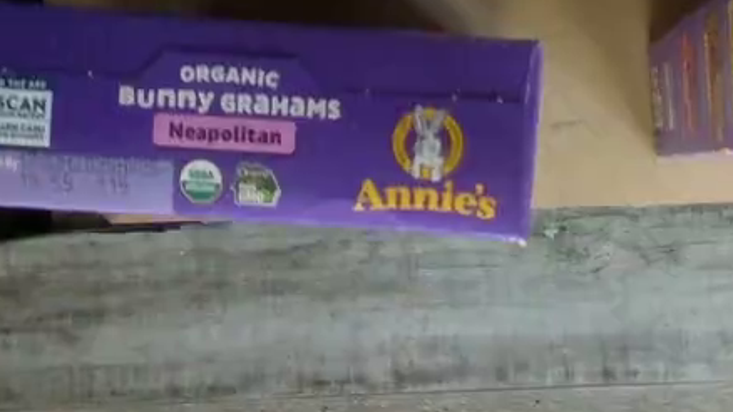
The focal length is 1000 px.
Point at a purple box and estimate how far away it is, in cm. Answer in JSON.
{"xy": [87, 111], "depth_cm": 22.5}
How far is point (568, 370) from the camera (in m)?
0.48
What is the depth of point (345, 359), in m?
0.49
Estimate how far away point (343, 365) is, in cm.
49.3
